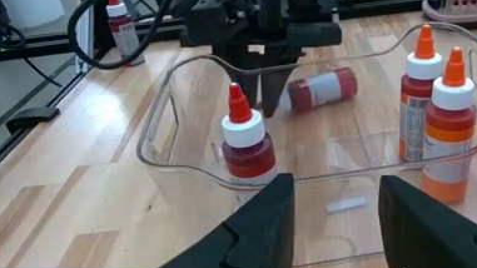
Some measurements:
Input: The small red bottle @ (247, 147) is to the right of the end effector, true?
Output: no
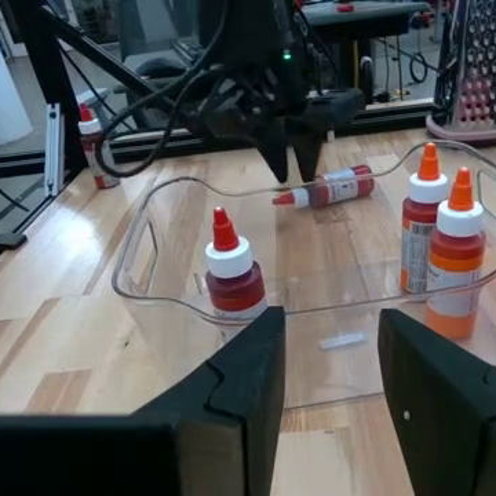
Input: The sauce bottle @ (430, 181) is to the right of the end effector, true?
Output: yes
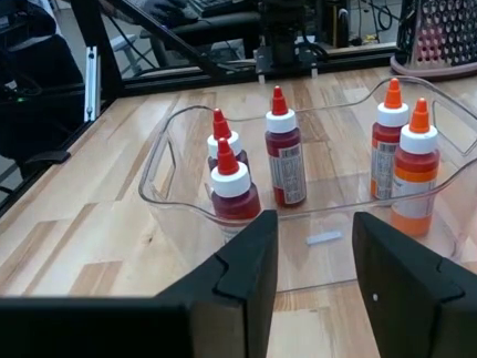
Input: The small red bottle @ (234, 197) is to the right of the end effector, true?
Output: no
